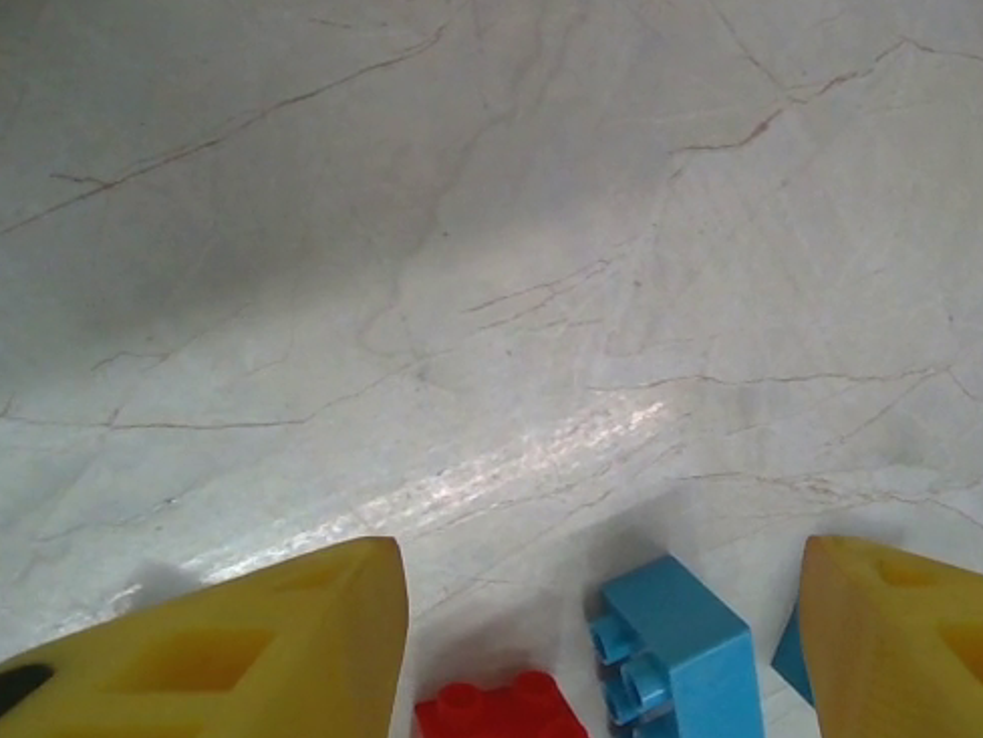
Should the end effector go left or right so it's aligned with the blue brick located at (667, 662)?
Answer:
Right.
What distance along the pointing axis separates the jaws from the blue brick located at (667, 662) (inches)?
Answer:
1.4 in.
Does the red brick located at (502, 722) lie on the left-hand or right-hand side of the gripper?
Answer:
Left.
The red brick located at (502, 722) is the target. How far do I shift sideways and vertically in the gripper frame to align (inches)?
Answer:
Left: 0.7 in; down: 2.9 in.
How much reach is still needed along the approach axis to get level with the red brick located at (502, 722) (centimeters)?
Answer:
3.3 cm.
